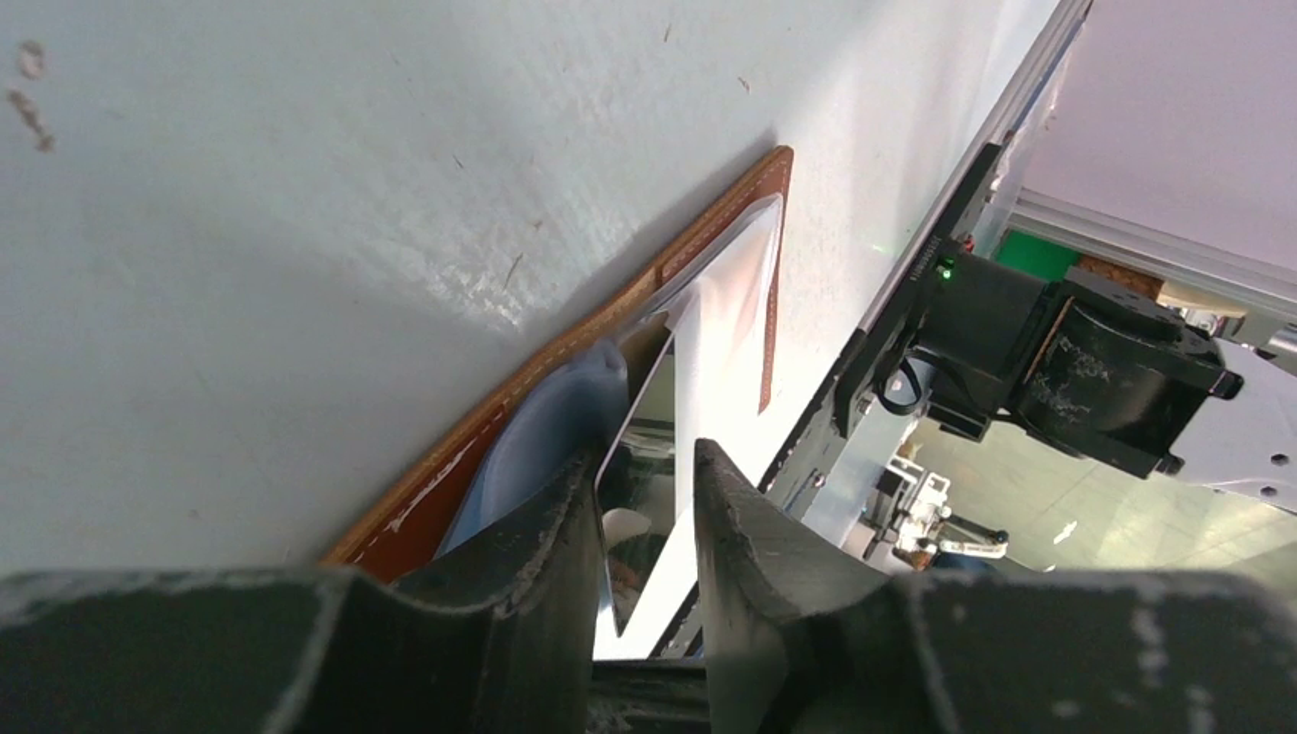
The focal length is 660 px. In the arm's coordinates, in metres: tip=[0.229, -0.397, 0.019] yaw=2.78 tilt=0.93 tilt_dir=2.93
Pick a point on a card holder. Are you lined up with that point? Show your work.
Card holder: at (389, 543)
Going straight down, the gripper lands at: (631, 439)
Error right in the picture ≈ -0.055 m
Error up in the picture ≈ 0.022 m (measured in the arm's xy plane; from this camera angle, the point appears below the landing spot)
Picture right, in the arm's axes = (cos(yaw), sin(yaw)) = (cos(2.78), sin(2.78)) = (-0.935, 0.354)
Picture up, in the arm's axes = (-sin(yaw), cos(yaw)) = (-0.354, -0.935)
Move = error right · picture right + error up · picture up = -0.055 · (-0.935, 0.354) + 0.022 · (-0.354, -0.935) = (0.044, -0.040) m
New position = tip + move = (0.229, -0.397) + (0.044, -0.040) = (0.273, -0.437) m
Length of the move = √(0.044² + (-0.040)²) = 0.059 m
Lined up (within 0.02 m)? 0.059 ≥ 0.02, so no
